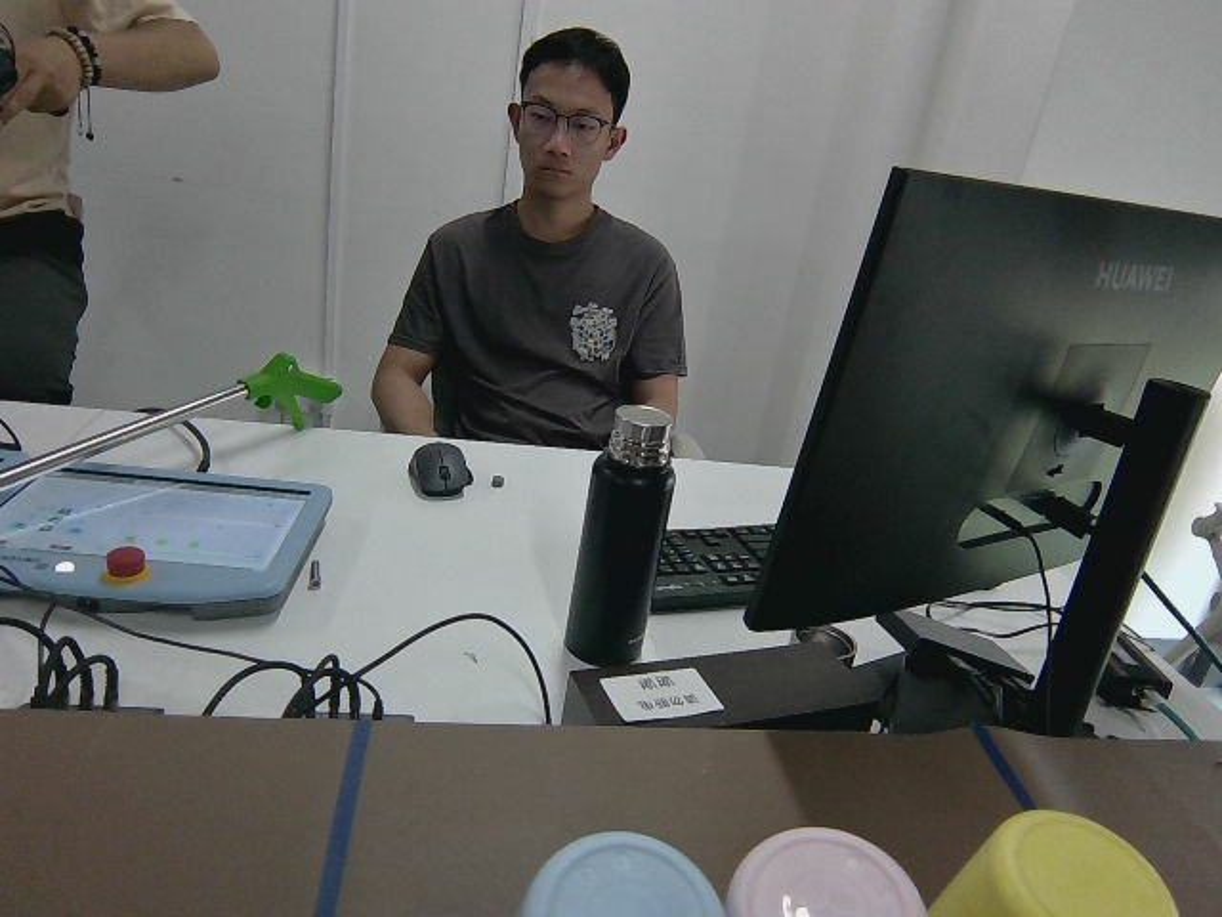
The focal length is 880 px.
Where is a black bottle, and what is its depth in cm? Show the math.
Pixel: (634, 476)
Edge pixels: (583, 528), (659, 542)
Apparent size = √((659 − 583)² + (542 − 528)²) = 77 px
Physical size ≈ 6.4 cm
Distance = focal length × physical size / apparent size = 880 × 6.4 / 77 = 73.1 cm
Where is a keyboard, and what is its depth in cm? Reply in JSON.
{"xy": [707, 564], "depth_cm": 93.4}
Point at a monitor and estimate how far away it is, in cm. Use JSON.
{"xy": [1016, 316], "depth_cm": 57.8}
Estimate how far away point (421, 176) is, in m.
2.20
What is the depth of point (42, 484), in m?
0.85
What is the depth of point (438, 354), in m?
1.56
